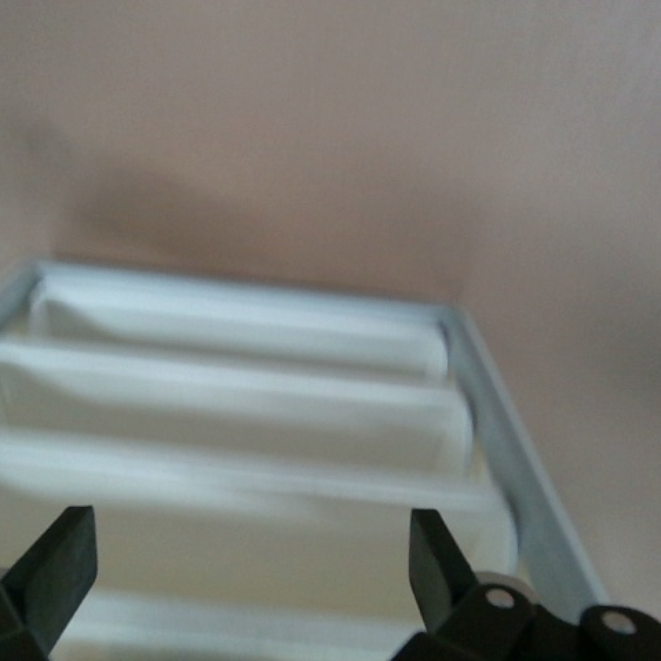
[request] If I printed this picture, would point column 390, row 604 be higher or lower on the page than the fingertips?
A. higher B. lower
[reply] B
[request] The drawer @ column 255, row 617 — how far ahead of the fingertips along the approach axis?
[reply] 1cm
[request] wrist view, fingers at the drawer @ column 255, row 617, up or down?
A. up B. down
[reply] B
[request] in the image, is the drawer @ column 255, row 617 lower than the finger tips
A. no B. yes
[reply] B
